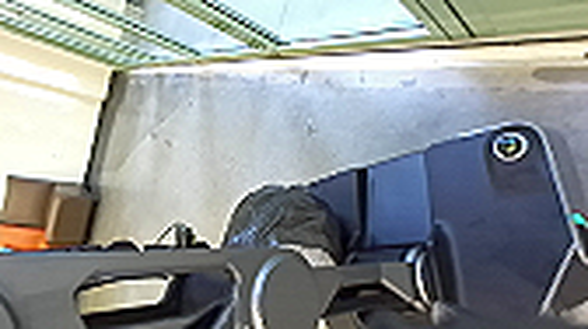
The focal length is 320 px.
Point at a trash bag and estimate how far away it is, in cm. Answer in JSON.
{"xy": [281, 218], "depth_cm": 57.7}
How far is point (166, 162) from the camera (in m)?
2.44
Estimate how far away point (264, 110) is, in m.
1.64
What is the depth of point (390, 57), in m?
1.13
